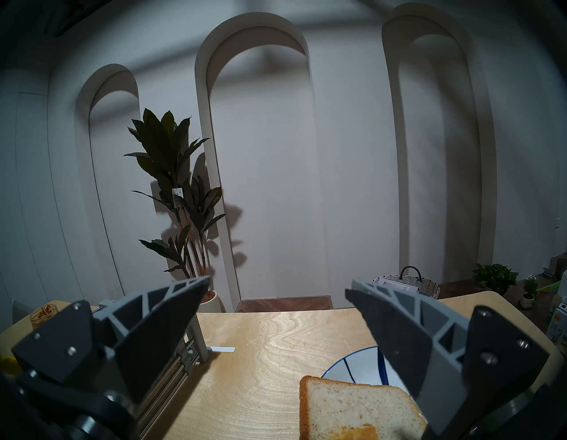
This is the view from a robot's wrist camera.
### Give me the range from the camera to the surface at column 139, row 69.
1.4 meters

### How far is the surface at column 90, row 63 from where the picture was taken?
1.4 meters

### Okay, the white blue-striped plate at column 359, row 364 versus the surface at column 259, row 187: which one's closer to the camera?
The white blue-striped plate at column 359, row 364

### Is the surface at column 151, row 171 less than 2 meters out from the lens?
Yes

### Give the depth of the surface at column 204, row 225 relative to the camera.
1.6 meters

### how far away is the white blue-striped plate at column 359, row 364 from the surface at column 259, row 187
1.5 meters

